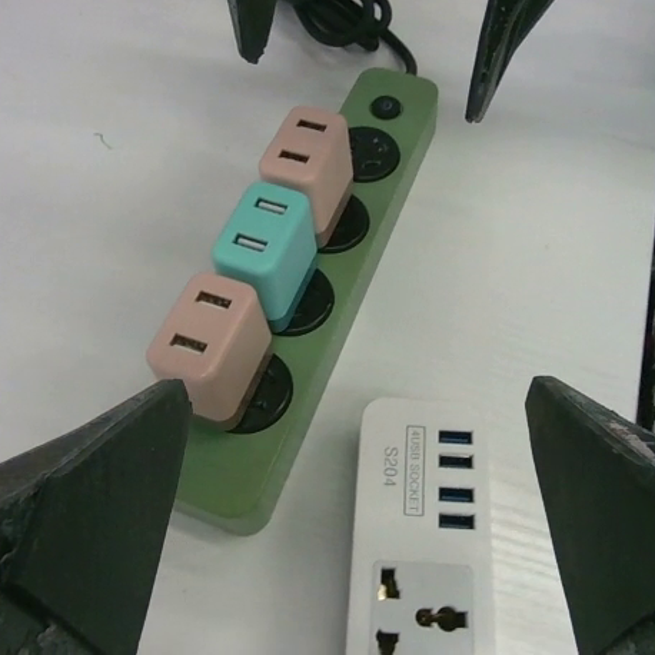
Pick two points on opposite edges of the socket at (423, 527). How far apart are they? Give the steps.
True size ≈ 4.7 cm
Edges: (353, 527), (488, 527)
Apparent size = 488 - 353 = 135 px
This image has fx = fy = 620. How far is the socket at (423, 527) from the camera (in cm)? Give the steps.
Depth = focal length · true size / apparent size = 620 · 4.7 / 135 = 21.6 cm
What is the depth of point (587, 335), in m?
0.291
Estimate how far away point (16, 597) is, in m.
0.075
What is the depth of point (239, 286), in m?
0.212
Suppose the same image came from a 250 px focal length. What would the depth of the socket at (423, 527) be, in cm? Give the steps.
Depth = focal length · true size / apparent size = 250 · 4.7 / 135 = 8.7 cm
